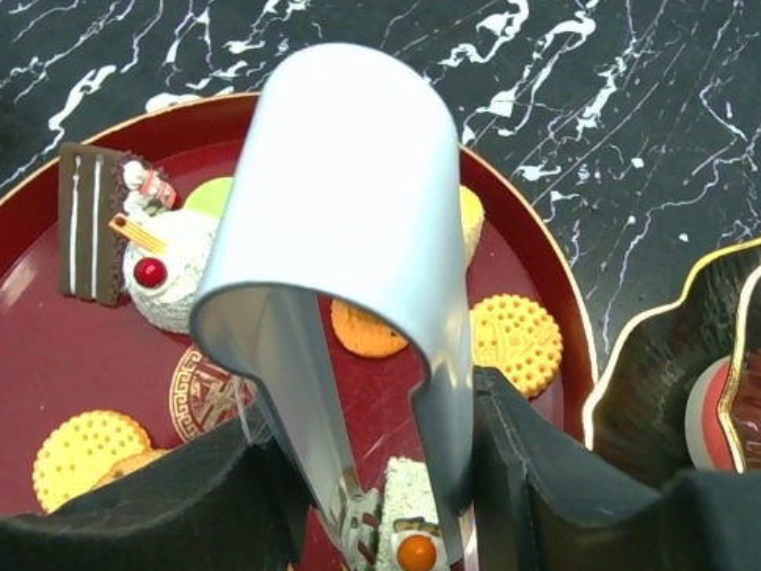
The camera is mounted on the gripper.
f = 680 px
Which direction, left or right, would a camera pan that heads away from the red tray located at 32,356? right
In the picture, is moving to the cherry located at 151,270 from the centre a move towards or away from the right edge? away from
